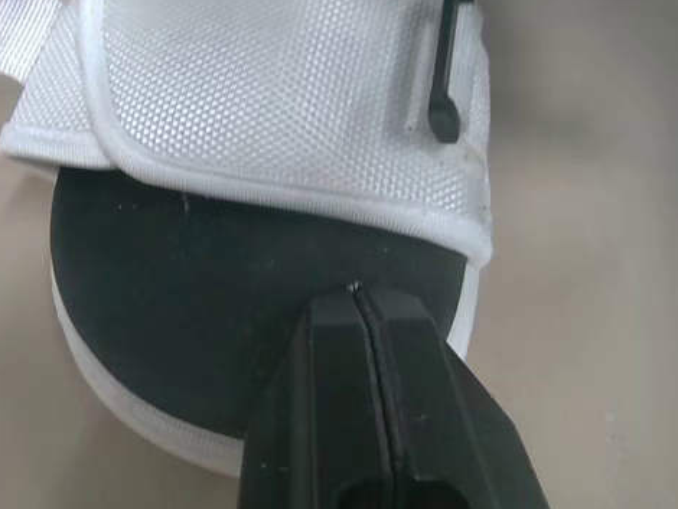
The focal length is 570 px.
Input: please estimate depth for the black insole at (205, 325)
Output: 9.5 centimeters
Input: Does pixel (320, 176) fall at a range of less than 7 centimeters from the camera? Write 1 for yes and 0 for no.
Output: 0
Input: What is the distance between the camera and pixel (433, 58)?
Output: 10.6 centimeters
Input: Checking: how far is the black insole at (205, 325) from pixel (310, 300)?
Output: 1.9 centimeters
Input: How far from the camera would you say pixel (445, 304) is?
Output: 10.4 centimeters
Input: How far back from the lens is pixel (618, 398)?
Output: 11.1 centimeters
